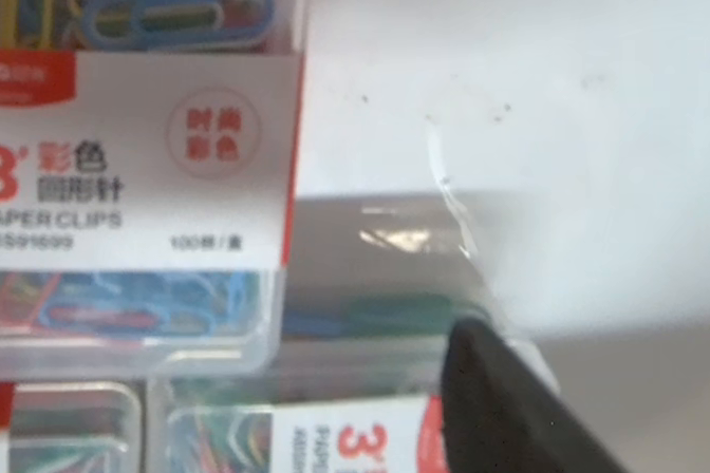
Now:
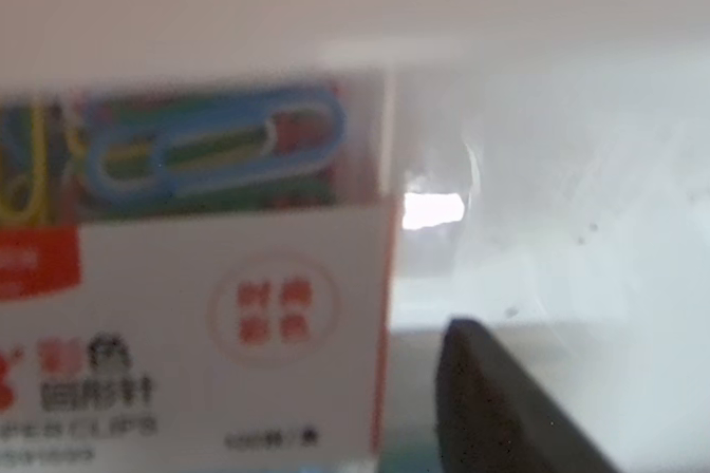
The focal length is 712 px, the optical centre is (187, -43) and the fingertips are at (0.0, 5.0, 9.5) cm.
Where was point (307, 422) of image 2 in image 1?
[234, 231]
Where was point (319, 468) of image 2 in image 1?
[243, 273]
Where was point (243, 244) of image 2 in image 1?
[192, 77]
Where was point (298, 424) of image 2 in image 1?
[227, 232]
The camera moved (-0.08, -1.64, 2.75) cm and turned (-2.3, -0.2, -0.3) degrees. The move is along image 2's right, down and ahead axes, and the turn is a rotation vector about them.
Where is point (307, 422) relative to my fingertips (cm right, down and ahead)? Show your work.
In image 1: (234, 231)
Lens distortion: small
Without the rotation = (234, 231) rotated by (2.3, 0.2, 0.3) degrees = (234, 199)
Parallax in y = 199 - 422 = -223 px
Pixels from centre = 199 - (-43) = 242 px
Depth = (focal length * move down - pixels from centre * move ahead) / parallax = (712 * (-1.64) - 242 * 2.75) / (-223) = (-1167.68 - 665.5) / (-223) = -1833.18 / (-223) = 8.2 cm
Right of the camera ≈ 1.4 cm
Down from the camera ≈ 5.1 cm
Offset = (right, down, depth) - fingertips = (1.4, 5.1, 8.2) - (0.0, 5.0, 9.5) = (1.4, 0.1, -1.3) cm
Between the fingers? yes
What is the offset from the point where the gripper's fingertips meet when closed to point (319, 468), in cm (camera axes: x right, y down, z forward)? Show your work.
In image 1: (243, 273)
Lens distortion: small
Without the rotation = (243, 273) rotated by (2.3, 0.2, 0.3) degrees = (243, 240)
Parallax in y = 240 - 468 = -228 px
Pixels from centre = 240 - (-43) = 283 px
Depth = (focal length * move down - pixels from centre * move ahead) / parallax = (712 * (-1.64) - 283 * 2.75) / (-228) = (-1167.68 - 778.25) / (-228) = -1945.93 / (-228) = 8.5 cm
Right of the camera ≈ 1.6 cm
Down from the camera ≈ 5.8 cm
Offset = (right, down, depth) - fingertips = (1.6, 5.8, 8.5) - (0.0, 5.0, 9.5) = (1.6, 0.8, -1.0) cm
Between the fingers? yes
